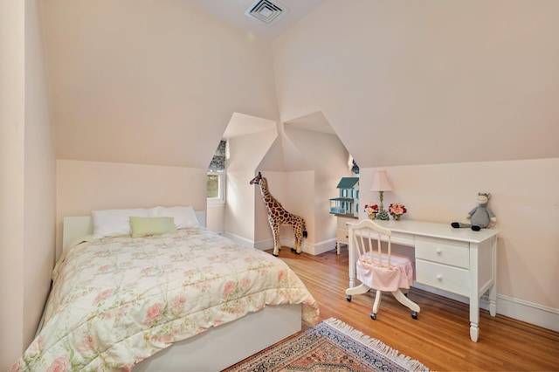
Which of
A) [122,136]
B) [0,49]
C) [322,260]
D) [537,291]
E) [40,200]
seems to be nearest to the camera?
[0,49]

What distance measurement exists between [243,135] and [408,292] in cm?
352

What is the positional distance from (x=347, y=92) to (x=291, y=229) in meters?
2.71

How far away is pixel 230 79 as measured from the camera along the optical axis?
2.95 m

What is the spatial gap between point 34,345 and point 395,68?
3081 mm

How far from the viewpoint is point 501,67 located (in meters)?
1.87

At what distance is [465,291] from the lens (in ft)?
6.56

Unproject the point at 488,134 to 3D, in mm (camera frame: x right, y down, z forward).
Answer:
(1922, -469, 2260)

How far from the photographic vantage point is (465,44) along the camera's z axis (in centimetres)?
189

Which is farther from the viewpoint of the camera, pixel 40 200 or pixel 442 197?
pixel 442 197

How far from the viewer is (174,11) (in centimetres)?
224

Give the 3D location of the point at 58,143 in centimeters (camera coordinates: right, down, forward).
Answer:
(-243, -47, 271)

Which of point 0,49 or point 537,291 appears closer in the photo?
point 0,49

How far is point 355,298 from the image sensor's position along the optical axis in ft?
8.77

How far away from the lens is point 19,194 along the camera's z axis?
121 centimetres

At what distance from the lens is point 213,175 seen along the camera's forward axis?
4965mm

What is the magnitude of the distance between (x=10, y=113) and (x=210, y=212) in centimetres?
380

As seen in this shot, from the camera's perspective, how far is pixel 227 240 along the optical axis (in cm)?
256

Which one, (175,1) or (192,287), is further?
(175,1)

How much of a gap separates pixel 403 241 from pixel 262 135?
270cm

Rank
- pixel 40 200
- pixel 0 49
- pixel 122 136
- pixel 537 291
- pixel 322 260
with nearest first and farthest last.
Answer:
pixel 0 49 < pixel 40 200 < pixel 537 291 < pixel 122 136 < pixel 322 260

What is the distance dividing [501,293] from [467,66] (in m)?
2.12

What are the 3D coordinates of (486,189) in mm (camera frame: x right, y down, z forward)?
(2040, 30, 2430)
